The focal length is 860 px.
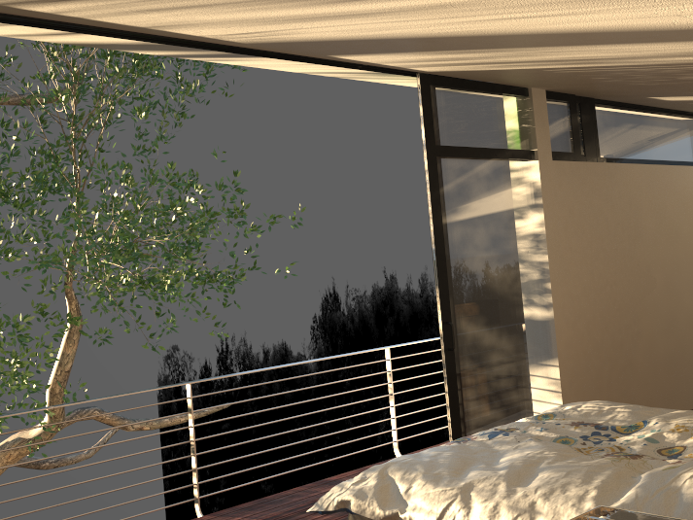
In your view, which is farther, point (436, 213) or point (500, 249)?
point (500, 249)

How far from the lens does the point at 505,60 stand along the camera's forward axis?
441 cm

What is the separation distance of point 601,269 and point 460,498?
356 cm

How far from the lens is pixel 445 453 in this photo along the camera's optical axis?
345 cm

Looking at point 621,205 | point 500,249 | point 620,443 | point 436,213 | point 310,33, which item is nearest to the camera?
point 620,443

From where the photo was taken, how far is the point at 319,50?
4203 millimetres

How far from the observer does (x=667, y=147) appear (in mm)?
7174

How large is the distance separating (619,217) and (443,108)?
6.53ft

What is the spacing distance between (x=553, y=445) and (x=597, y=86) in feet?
9.74

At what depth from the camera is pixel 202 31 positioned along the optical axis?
3.72m

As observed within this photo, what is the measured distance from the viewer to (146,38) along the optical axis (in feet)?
12.8

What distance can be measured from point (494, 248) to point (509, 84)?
1.10 m

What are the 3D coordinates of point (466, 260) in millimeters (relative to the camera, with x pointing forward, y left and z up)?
(5223, -727, -4)

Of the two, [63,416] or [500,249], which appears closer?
[500,249]

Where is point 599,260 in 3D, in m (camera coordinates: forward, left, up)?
(6.16, -1.82, -0.01)

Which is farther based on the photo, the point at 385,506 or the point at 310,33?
the point at 310,33

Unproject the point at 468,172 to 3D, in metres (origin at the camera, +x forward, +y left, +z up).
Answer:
(5.30, -0.76, 0.54)

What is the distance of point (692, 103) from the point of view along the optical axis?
6.64 meters

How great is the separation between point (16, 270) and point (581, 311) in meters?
4.65

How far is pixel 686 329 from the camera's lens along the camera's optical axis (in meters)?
6.97

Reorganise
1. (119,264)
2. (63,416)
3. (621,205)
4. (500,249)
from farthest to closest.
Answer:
(63,416) > (119,264) > (621,205) > (500,249)

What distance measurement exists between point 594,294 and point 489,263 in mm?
1146

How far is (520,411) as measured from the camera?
18.0 feet
